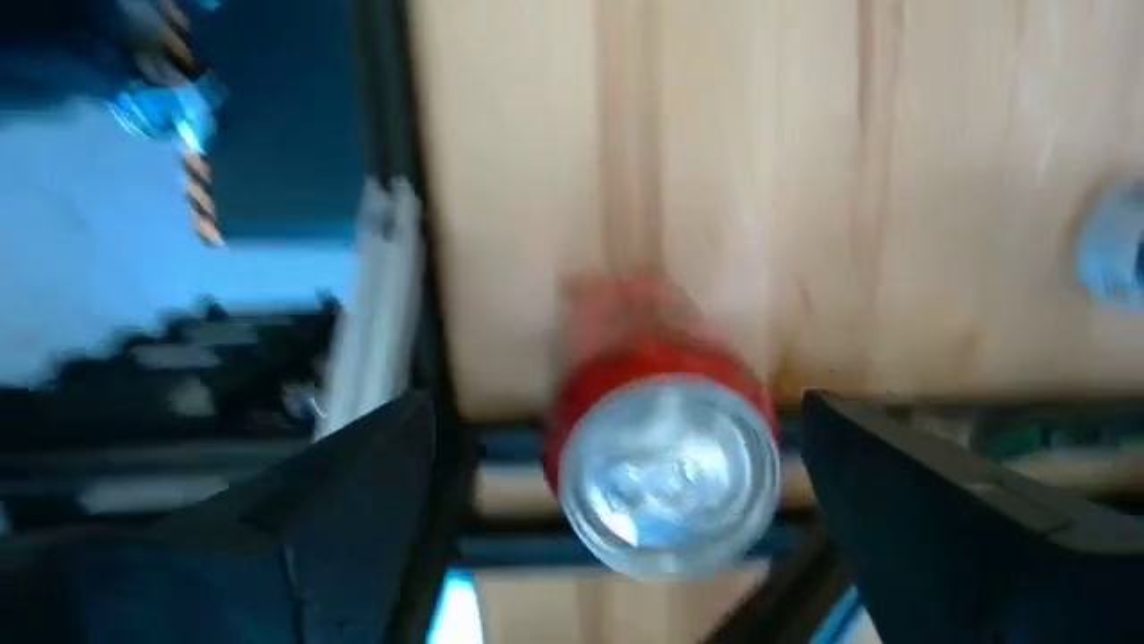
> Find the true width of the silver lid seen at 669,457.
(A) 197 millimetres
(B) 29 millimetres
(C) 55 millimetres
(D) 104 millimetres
C
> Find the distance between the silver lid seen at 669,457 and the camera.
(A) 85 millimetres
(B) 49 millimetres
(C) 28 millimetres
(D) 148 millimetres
D
